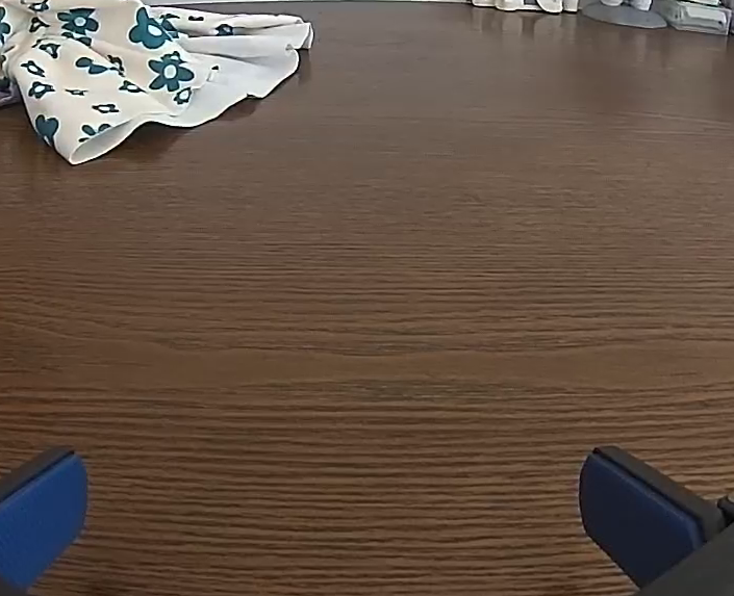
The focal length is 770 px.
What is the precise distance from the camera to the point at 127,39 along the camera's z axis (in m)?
0.433

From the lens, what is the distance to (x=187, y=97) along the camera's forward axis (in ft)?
1.337

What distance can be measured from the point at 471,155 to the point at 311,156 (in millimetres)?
74

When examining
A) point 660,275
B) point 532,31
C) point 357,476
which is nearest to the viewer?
point 357,476

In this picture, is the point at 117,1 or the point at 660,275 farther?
the point at 117,1

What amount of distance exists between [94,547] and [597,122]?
34.6 cm

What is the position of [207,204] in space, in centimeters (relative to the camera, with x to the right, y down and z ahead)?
(-6.4, -3.8, 30.8)

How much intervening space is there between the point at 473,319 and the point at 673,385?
0.065 metres

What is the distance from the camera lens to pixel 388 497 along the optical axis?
0.176 m

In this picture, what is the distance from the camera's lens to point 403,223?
11.62 inches

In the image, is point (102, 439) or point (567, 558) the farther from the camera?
point (102, 439)

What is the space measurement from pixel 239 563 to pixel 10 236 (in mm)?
184

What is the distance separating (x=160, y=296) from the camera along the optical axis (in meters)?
0.246

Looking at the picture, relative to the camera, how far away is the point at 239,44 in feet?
1.561

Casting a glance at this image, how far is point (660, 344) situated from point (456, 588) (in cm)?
11.3

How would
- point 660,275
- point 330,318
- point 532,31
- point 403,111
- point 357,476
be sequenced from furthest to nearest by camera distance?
point 532,31, point 403,111, point 660,275, point 330,318, point 357,476

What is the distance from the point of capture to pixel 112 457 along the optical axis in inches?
7.22

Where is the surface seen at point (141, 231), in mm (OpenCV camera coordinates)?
(-86, -25, 287)

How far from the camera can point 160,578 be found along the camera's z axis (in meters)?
0.153

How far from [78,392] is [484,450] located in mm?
110

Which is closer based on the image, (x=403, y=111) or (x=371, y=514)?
(x=371, y=514)

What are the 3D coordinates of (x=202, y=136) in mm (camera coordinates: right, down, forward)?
(-82, -80, 376)

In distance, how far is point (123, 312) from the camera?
0.786 feet
